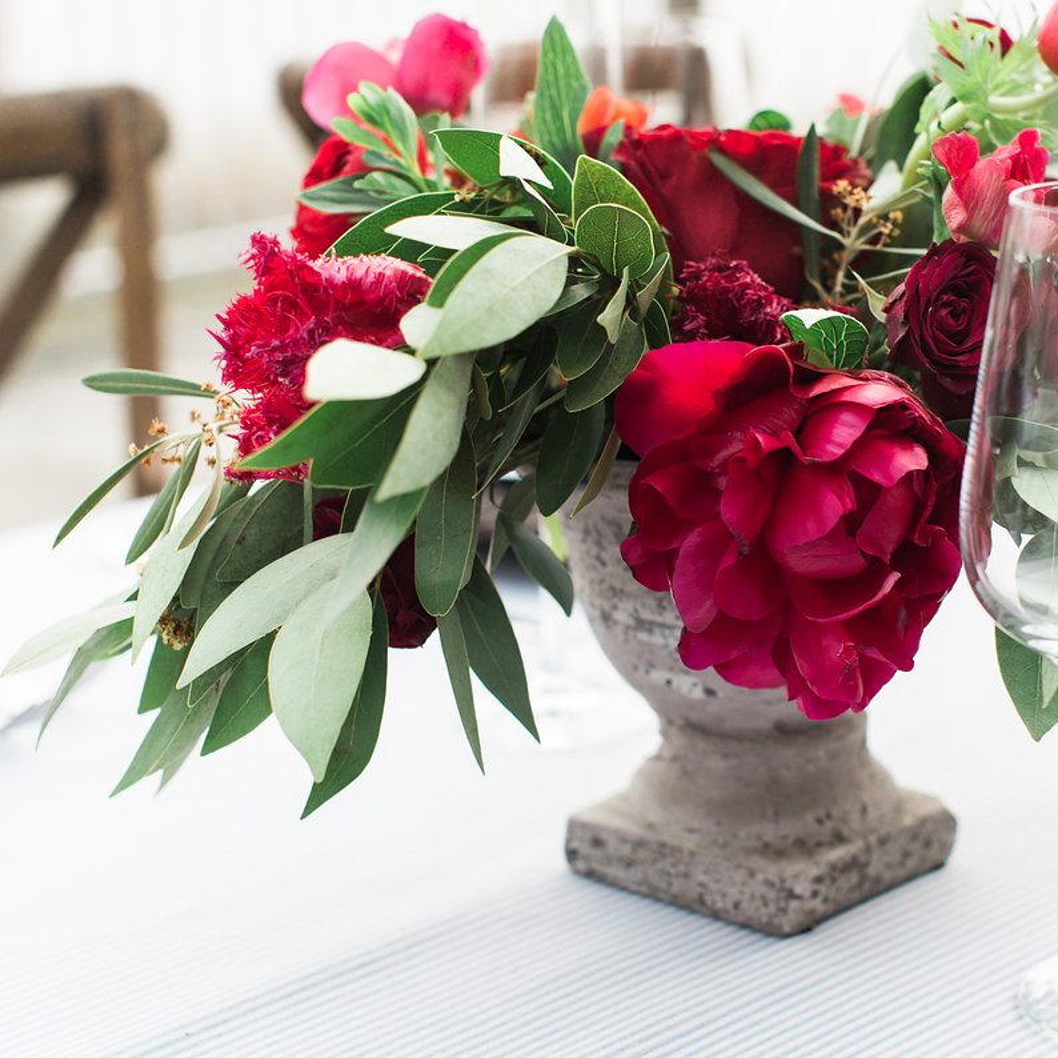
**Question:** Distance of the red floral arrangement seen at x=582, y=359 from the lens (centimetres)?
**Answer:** 68.1

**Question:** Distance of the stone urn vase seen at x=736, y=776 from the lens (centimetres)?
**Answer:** 78.8

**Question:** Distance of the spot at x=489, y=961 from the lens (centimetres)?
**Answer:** 75.7

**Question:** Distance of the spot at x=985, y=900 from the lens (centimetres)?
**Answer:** 78.4

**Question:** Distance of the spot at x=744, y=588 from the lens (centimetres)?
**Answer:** 65.7

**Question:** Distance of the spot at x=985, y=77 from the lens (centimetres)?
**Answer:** 76.9

